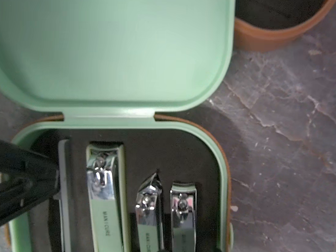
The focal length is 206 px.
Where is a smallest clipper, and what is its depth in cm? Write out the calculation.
Position in the image: (182, 213)
Edge pixels: (171, 233), (195, 233)
Span in the image = 195 - 171 = 24 px
True span ≈ 1.2 cm
Depth = focal length × true span / span in the image = 206 × 1.2 / 24 = 10.3 cm
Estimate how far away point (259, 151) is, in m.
0.111
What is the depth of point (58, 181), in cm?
10.7
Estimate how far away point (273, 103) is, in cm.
10.8
